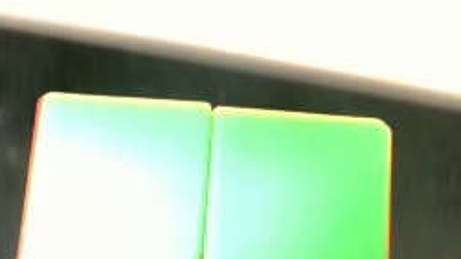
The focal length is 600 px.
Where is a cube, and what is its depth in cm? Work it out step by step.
Pixel: (300, 177)
Opposite edges: (210, 199), (388, 211)
Size in pixels = sqrt((388 - 210)^2 + (211 - 199)^2) = 178 px
Actual size ≈ 2.4 cm
Depth = focal length * actual size / size in pixels = 600 * 2.4 / 178 = 8.1 cm
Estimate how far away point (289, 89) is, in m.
0.278
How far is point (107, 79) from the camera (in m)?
0.271
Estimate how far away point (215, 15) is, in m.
0.191
